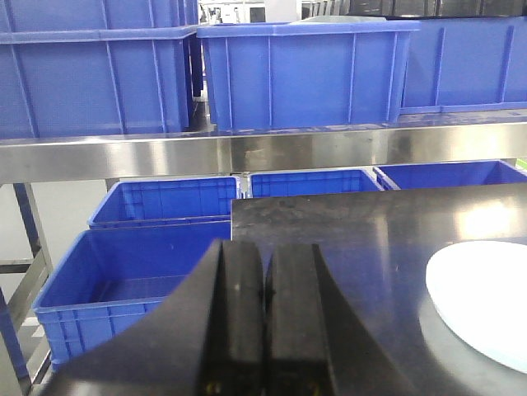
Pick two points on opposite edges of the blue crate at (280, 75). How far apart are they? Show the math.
Physical size ≈ 32.0 cm
Edges: (207, 78), (404, 70)
Size in the image = √((404 − 207)² + (78 − 70)²) = 197 px
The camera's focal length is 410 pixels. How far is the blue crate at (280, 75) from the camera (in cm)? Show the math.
Depth = focal length × physical size / size in the image = 410 × 32.0 / 197 = 66.6 cm
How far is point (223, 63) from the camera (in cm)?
63.8
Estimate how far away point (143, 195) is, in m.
1.416
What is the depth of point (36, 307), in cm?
81.1
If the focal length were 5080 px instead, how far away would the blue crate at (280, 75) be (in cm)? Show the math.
Depth = focal length × physical size / size in the image = 5080 × 32.0 / 197 = 825.2 cm
